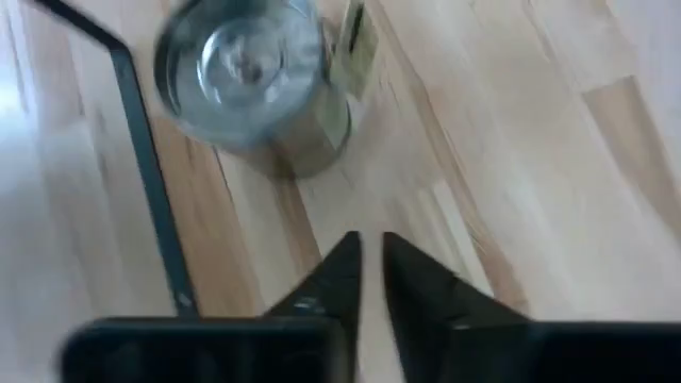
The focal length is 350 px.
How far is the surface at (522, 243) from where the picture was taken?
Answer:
around 7.7 inches
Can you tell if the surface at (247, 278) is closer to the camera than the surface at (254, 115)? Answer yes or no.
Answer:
no
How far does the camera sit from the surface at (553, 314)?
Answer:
around 7.4 inches
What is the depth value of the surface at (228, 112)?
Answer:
around 5.5 inches
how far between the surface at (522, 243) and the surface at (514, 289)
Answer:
around 1.1 inches
